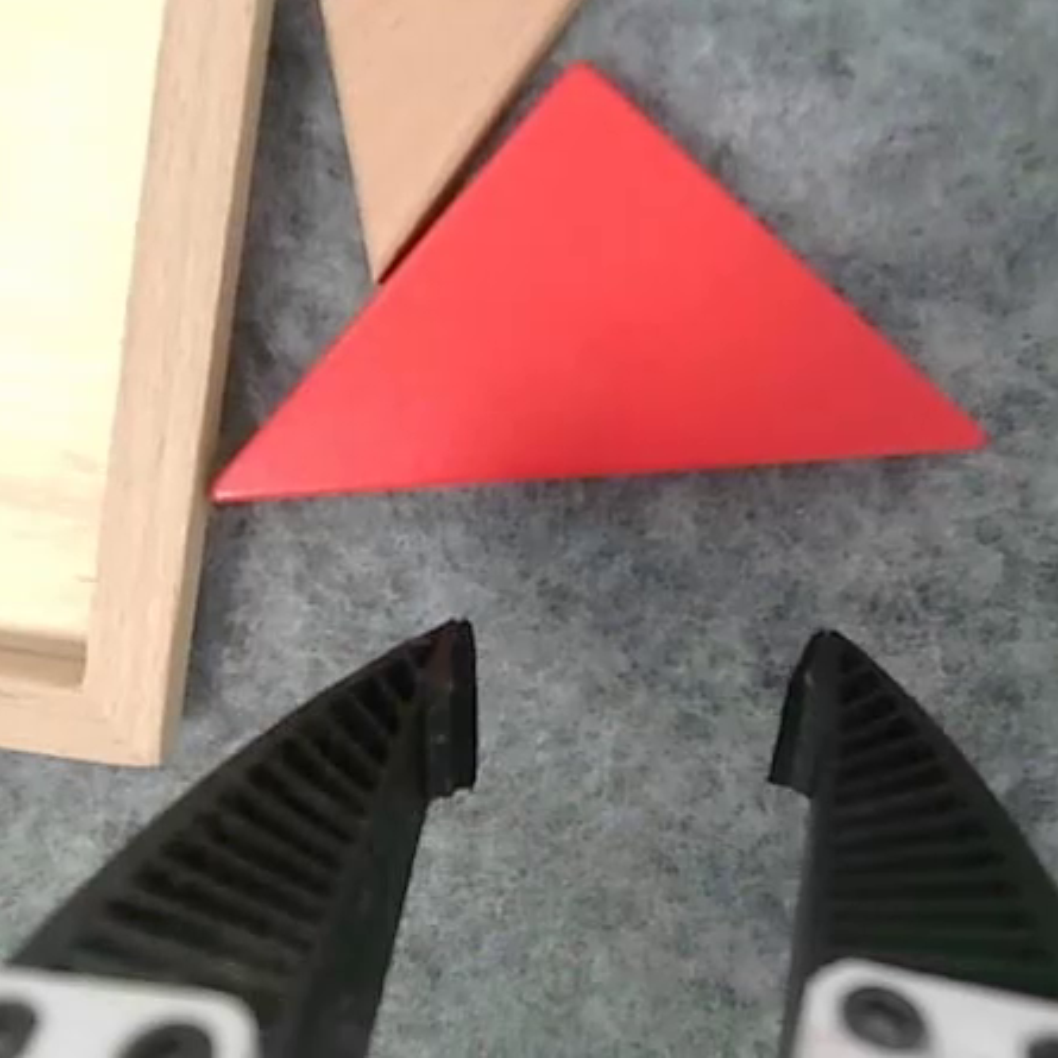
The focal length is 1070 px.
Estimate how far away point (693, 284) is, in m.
0.130
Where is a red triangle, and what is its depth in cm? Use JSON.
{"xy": [597, 319], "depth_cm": 13.0}
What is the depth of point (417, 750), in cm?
11.2
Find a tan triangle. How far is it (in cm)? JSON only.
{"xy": [438, 36], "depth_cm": 12.5}
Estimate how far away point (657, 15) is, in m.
0.132
